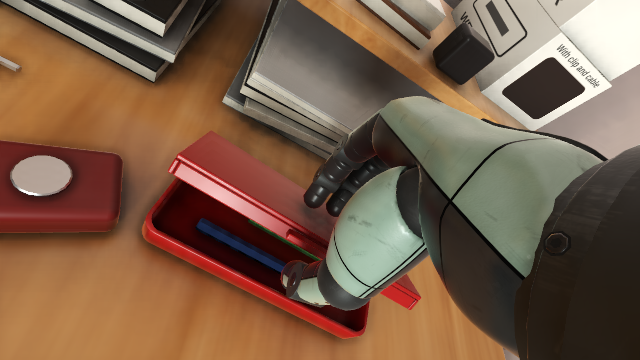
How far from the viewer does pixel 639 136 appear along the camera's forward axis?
35.1 centimetres

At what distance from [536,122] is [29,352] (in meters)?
0.478

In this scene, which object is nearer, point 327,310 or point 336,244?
point 336,244

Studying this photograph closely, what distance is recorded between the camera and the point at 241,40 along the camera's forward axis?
1.140 ft

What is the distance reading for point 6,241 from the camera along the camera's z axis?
16.1cm

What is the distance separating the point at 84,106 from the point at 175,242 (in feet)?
0.401

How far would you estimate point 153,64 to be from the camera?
0.807 feet

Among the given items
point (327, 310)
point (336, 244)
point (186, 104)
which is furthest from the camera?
point (186, 104)

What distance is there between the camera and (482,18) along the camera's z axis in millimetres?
390

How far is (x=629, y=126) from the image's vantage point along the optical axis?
363 millimetres

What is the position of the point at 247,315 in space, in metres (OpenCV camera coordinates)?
(-0.049, 0.091, 0.209)

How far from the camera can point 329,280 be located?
0.365 ft

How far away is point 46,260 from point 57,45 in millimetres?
161

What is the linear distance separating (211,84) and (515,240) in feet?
0.953

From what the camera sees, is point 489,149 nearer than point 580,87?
Yes

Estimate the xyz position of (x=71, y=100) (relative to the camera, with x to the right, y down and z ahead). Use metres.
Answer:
(-0.171, -0.055, 0.214)

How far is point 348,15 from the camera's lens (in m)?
0.250

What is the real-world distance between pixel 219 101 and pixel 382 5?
0.551 feet

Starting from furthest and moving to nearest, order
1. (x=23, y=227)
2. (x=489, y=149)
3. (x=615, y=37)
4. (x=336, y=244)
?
1. (x=615, y=37)
2. (x=23, y=227)
3. (x=336, y=244)
4. (x=489, y=149)

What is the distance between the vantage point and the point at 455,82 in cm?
31.0

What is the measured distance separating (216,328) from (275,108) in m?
0.184

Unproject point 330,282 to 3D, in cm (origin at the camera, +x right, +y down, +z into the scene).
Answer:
(0.4, 3.7, 11.1)
